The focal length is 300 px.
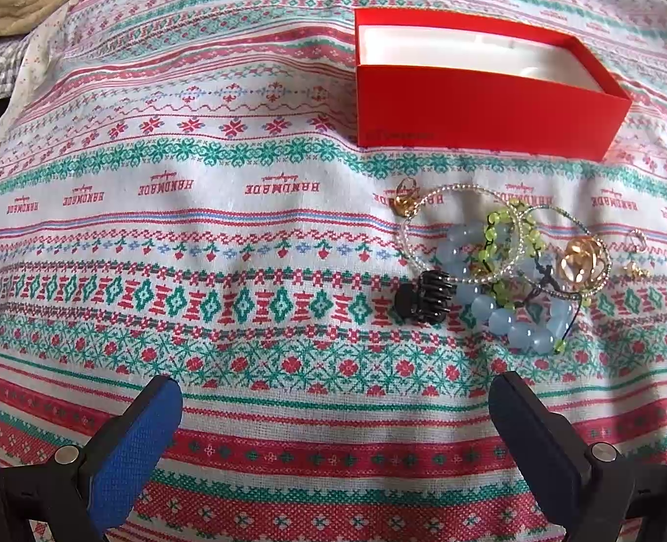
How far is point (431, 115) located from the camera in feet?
0.619

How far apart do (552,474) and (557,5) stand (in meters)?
0.525

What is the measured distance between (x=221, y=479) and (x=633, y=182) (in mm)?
303

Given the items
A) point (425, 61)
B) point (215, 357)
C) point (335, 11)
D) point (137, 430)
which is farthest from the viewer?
point (335, 11)

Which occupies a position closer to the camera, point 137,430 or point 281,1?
point 137,430

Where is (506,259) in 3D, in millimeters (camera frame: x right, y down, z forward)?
(85, -5, 161)

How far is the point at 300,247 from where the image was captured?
17.2 centimetres

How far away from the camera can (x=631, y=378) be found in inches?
4.92

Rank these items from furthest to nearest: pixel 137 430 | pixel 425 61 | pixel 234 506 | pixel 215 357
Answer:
pixel 425 61 > pixel 215 357 > pixel 234 506 > pixel 137 430

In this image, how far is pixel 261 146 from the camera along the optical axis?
0.204 metres

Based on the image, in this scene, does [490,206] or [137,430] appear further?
[490,206]

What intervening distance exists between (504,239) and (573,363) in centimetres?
7.1

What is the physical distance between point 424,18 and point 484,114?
9.9cm

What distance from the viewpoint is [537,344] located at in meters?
0.142

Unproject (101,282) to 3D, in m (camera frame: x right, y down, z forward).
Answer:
(-0.127, 0.007, 0.168)

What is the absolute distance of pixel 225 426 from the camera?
0.127 m

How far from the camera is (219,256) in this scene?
17.6cm

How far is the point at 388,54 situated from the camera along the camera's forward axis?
0.205 m

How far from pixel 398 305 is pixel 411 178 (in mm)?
78

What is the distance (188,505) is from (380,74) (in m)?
0.222

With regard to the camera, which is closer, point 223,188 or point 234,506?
point 234,506

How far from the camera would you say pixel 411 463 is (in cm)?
12.0

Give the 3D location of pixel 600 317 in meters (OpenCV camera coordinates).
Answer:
(0.143, 0.025, 0.153)
